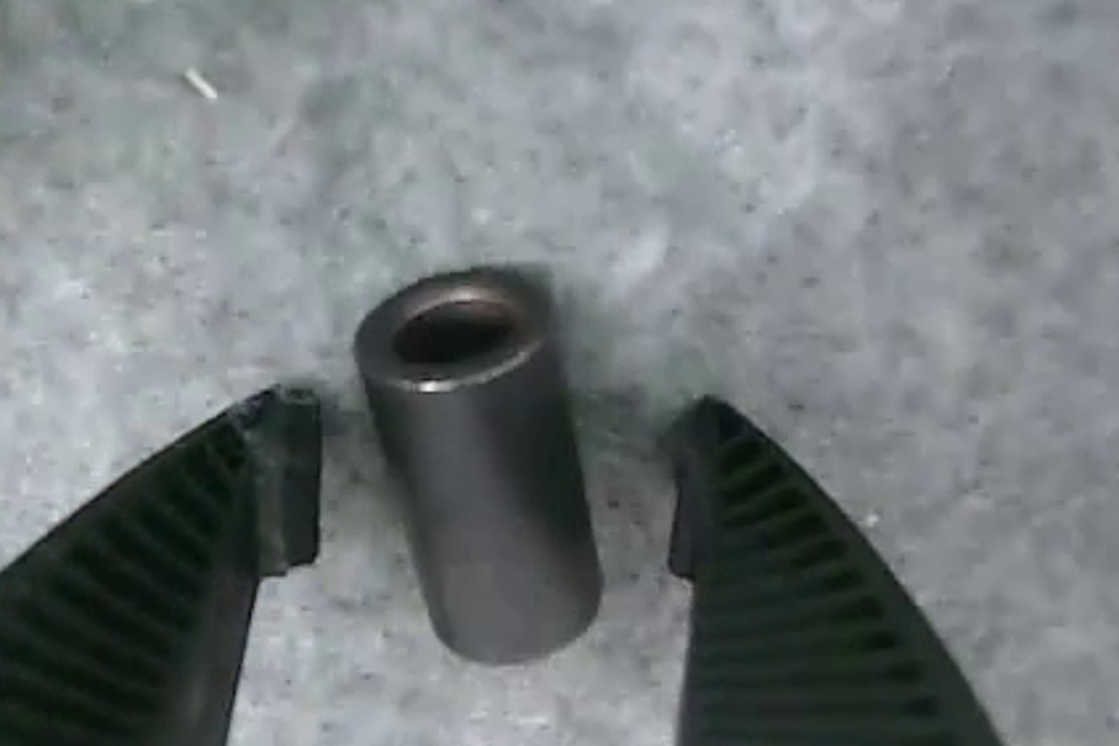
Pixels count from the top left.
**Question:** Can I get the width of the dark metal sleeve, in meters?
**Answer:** Approximately 0.018 m.

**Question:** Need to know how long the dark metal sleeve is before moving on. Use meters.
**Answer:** Approximately 0.038 m.

